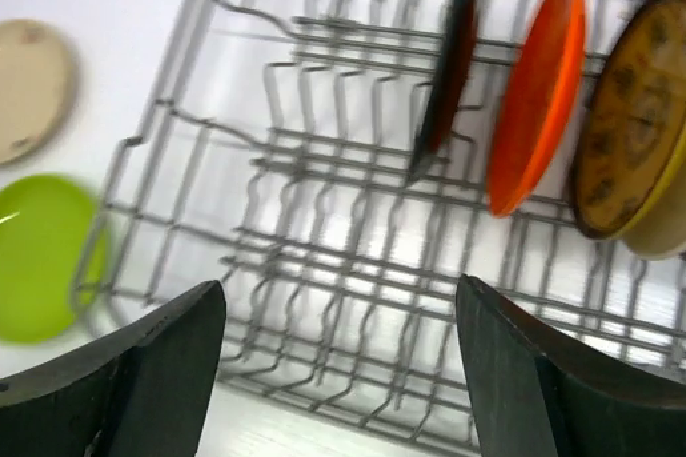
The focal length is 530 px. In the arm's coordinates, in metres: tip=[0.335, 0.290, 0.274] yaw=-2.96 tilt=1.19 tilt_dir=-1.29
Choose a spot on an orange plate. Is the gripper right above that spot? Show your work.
Orange plate: at (564, 32)
Spot straight below the gripper: (435, 346)
Error right in the image ~ 0.090 m
Error up in the image ~ 0.147 m
Image right, in the arm's axes = (cos(yaw), sin(yaw)) = (cos(-2.96), sin(-2.96)) = (-0.984, -0.181)
Image up, in the arm's axes = (-sin(yaw), cos(yaw)) = (0.181, -0.984)
Move = error right * image right + error up * image up = 0.090 * (-0.984, -0.181) + 0.147 * (0.181, -0.984) = (-0.062, -0.161) m
Target = tip + move = (0.335, 0.290) + (-0.062, -0.161) = (0.273, 0.129) m
Length of the move = sqrt((-0.062)**2 + (-0.161)**2) = 0.173 m
Lined up (within 0.02 m)? 0.173 >= 0.02, so no
